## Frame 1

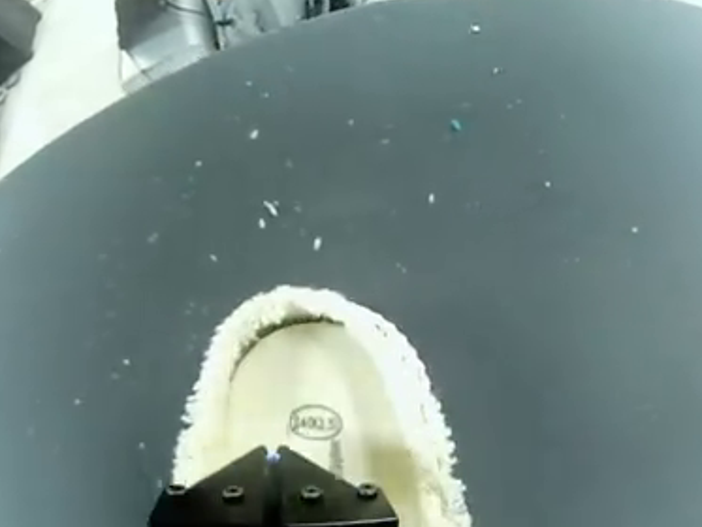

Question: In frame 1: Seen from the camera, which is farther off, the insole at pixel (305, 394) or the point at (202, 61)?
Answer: the point at (202, 61)

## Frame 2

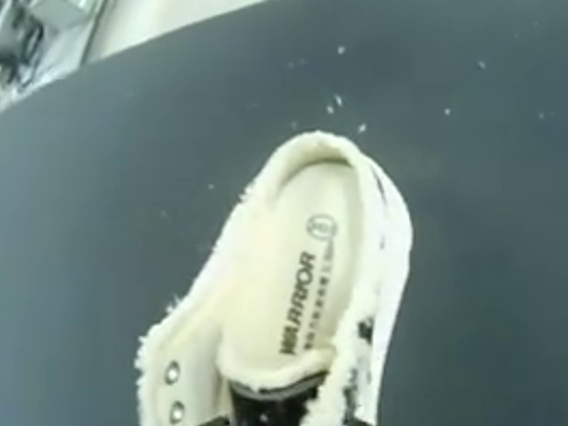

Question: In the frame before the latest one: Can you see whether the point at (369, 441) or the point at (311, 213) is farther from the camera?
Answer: the point at (311, 213)

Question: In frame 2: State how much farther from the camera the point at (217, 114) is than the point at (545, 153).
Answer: 102 mm

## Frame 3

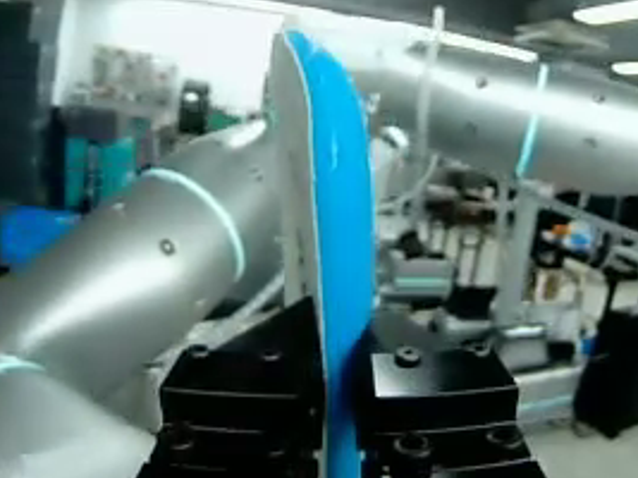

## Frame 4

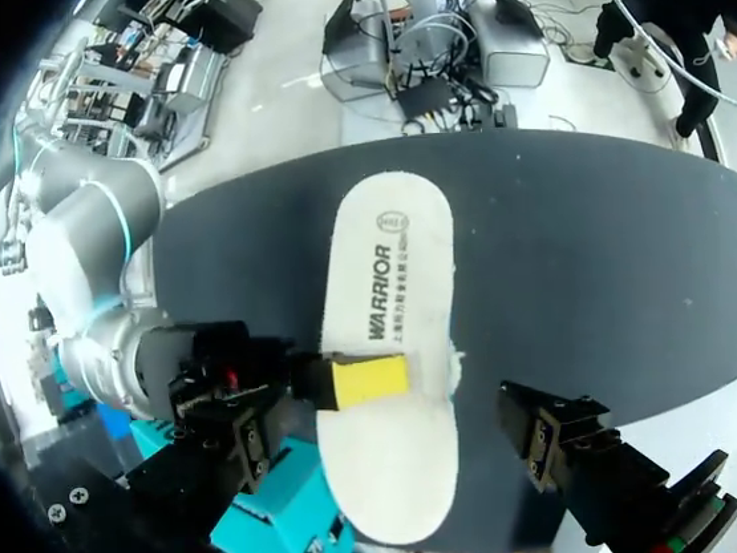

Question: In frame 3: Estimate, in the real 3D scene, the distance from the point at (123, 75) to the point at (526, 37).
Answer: 4109 mm

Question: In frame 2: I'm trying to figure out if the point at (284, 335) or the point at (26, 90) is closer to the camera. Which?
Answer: the point at (284, 335)

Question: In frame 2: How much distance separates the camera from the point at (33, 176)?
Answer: 403 mm

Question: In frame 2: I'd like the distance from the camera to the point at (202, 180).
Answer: 296 mm

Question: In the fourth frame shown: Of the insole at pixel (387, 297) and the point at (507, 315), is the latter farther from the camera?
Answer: yes

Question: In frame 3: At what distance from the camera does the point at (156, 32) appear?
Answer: 4504 mm

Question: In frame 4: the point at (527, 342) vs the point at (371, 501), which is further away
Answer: the point at (527, 342)

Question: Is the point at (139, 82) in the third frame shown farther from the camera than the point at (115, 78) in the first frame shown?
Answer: yes

